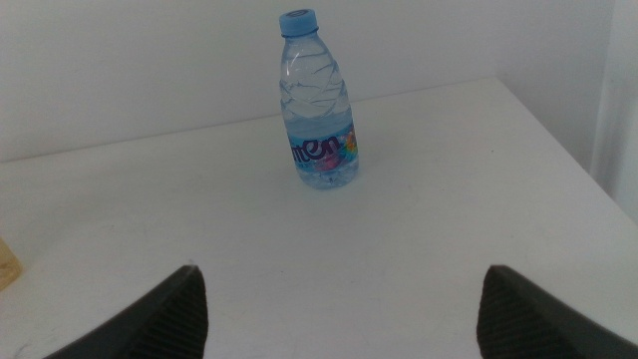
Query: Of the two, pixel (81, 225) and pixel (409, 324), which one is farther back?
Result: pixel (81, 225)
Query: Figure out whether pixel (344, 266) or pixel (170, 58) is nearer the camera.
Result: pixel (344, 266)
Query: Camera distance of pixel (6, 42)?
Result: ~59.1 cm
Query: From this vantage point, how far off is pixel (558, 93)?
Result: ~65.4 cm
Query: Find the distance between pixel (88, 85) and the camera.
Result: ~63.0 cm
